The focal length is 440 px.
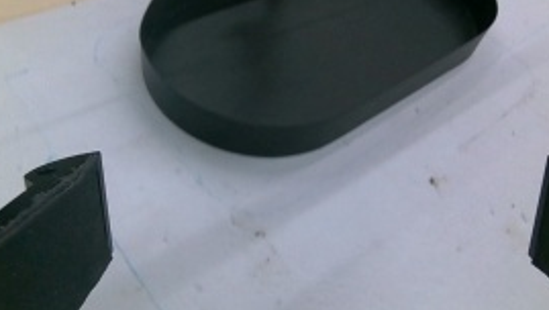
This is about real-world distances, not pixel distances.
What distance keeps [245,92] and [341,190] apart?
0.087 metres

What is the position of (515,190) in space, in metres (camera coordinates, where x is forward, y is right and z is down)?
(0.280, 0.153, 0.023)

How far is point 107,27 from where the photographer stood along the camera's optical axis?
0.293 m

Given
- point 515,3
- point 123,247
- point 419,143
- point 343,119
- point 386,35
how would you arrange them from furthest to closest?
1. point 515,3
2. point 386,35
3. point 419,143
4. point 343,119
5. point 123,247

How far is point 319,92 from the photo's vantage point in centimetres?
29.3

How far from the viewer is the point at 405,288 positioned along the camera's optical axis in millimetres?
224

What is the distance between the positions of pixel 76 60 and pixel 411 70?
231mm

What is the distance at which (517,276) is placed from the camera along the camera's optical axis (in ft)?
0.794

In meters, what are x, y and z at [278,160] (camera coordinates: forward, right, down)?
(0.257, 0.002, 0.003)

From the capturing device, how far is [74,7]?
29.9 centimetres

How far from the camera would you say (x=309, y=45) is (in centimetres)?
32.1

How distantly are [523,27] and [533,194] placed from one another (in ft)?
0.675

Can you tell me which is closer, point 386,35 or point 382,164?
point 382,164

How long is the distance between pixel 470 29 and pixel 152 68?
273 millimetres

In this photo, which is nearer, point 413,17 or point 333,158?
point 333,158

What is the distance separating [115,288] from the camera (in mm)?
196

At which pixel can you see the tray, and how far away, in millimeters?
[323, 56], 317 millimeters

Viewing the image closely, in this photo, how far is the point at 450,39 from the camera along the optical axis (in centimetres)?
35.9
